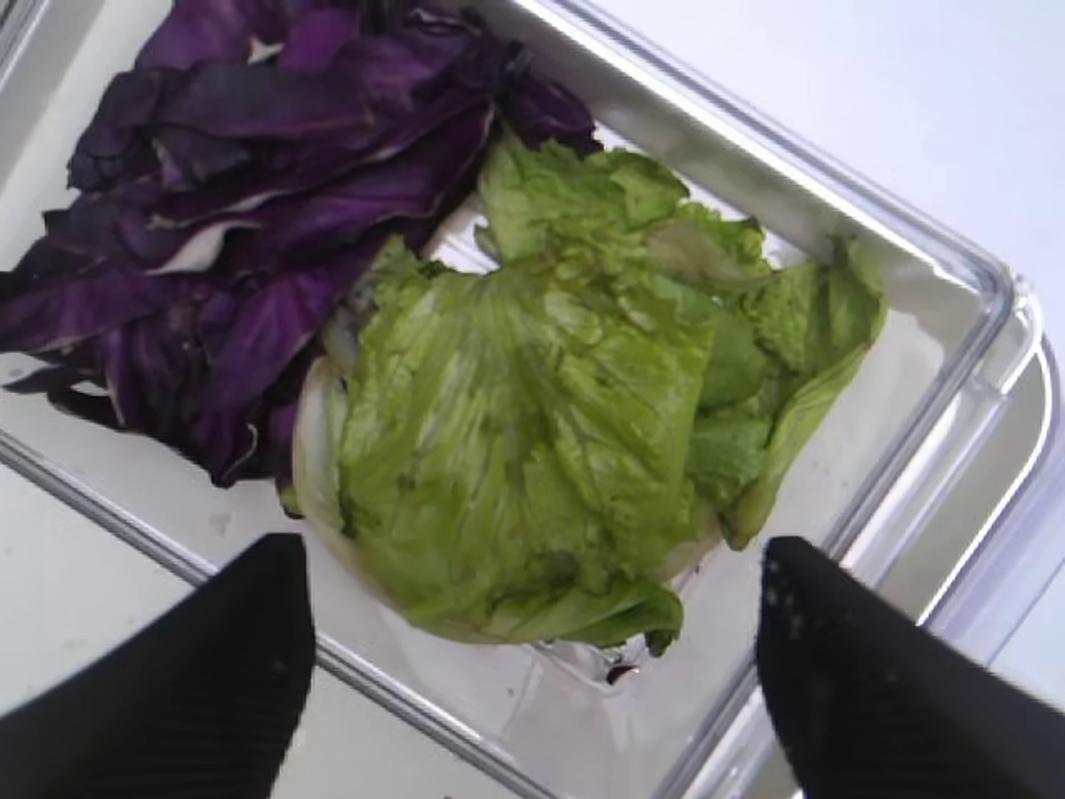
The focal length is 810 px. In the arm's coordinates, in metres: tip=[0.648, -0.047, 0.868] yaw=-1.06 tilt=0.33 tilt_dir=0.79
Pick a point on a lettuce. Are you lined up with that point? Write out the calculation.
Lettuce: pixel (549, 433)
Where the gripper would land: (559, 504)
Offset right in the image ≈ -0.001 m
Offset up in the image ≈ 0.016 m
Image right, in the arm's axes = (cos(yaw), sin(yaw)) = (cos(-1.06), sin(-1.06)) = (0.489, -0.872)
Image up, in the arm's axes = (-sin(yaw), cos(yaw)) = (0.872, 0.489)
Move = offset right × image right + offset up × image up = -0.001 × (0.489, -0.872) + 0.016 × (0.872, 0.489) = (0.013, 0.009) m
Target = tip + move = (0.648, -0.047) + (0.013, 0.009) = (0.661, -0.038) m
Length of the move = √(0.013² + 0.009²) = 0.016 m
Lined up (within 0.02 m)? 0.016 < 0.02, so yes
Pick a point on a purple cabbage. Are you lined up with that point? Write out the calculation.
Purple cabbage: pixel (252, 198)
Where the gripper would land: (559, 504)
Offset right in the image ≈ -0.067 m
Offset up in the image ≈ 0.066 m
Image right, in the arm's axes = (cos(yaw), sin(yaw)) = (cos(-1.06), sin(-1.06)) = (0.489, -0.872)
Image up, in the arm's axes = (-sin(yaw), cos(yaw)) = (0.872, 0.489)
Move = offset right × image right + offset up × image up = -0.067 × (0.489, -0.872) + 0.066 × (0.872, 0.489) = (0.025, 0.091) m
Target = tip + move = (0.648, -0.047) + (0.025, 0.091) = (0.673, 0.044) m
Length of the move = √(0.025² + 0.091²) = 0.094 m
Lined up (within 0.02 m)? 0.094 ≥ 0.02, so no
